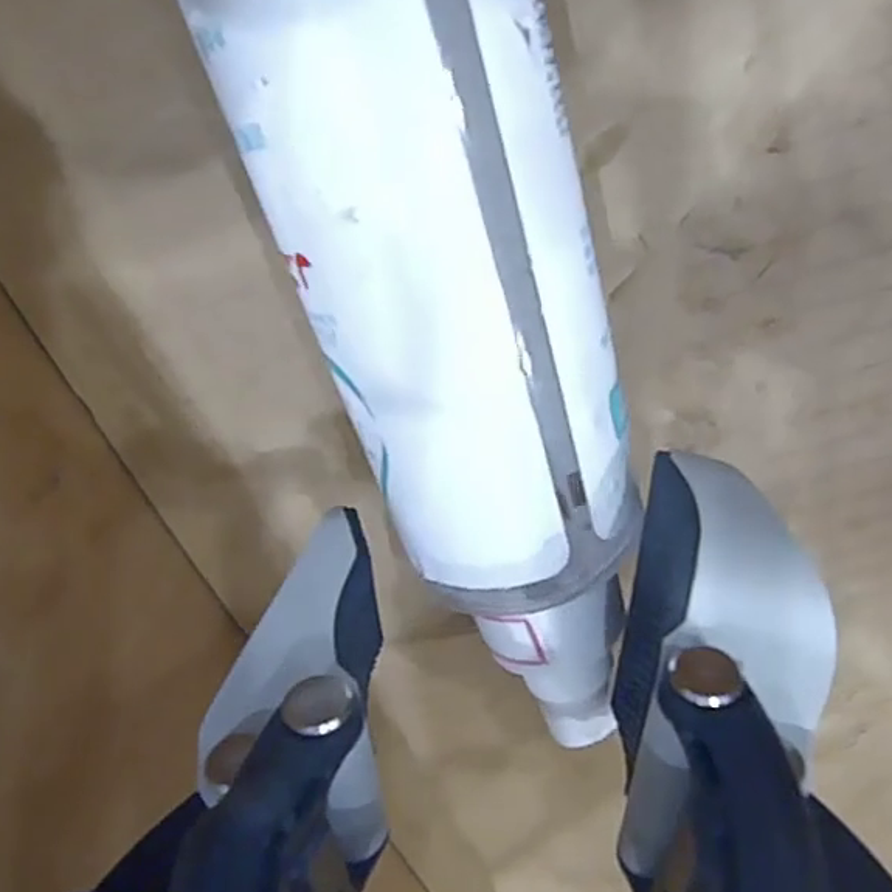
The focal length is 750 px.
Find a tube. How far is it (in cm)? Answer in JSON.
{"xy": [404, 248], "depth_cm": 7.7}
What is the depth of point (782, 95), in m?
0.108
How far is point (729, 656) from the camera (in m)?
0.088
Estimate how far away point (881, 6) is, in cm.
10.2
